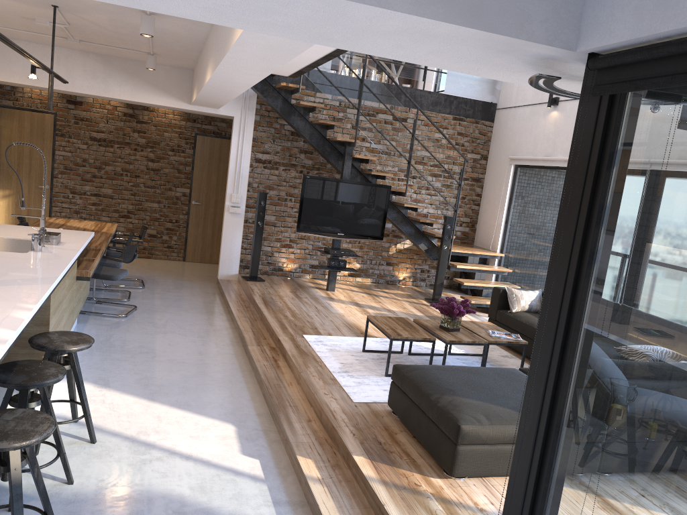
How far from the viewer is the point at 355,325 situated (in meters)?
6.43

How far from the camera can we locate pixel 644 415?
1.65 meters

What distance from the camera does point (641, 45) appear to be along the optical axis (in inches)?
64.0

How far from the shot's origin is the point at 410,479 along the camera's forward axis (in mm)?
3274

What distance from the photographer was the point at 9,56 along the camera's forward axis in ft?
23.6

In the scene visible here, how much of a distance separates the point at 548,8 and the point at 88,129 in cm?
881

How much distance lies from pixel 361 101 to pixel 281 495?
5389 mm

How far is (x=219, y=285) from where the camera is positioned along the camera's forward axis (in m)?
8.25

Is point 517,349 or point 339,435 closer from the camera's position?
point 339,435

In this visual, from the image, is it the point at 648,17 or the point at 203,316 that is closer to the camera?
the point at 648,17

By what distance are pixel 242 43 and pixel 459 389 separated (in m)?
2.39

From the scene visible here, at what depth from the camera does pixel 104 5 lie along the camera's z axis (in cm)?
475

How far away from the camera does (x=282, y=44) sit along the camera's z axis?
311 cm

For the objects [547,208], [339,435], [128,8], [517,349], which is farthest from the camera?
[547,208]

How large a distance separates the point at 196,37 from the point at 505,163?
16.5 feet

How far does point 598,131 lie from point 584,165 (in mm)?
111

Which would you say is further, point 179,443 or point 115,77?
point 115,77

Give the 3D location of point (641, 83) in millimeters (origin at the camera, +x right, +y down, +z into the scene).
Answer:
(807, -497, 1613)

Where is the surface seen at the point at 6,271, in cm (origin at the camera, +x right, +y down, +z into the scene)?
(-216, 3, 380)

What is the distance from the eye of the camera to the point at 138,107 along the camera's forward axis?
9309 millimetres

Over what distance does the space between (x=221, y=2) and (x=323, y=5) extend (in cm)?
33

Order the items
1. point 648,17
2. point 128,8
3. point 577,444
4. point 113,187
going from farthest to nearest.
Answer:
point 113,187, point 128,8, point 577,444, point 648,17

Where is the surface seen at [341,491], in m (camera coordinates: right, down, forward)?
(-0.01, 1.23, 3.24)
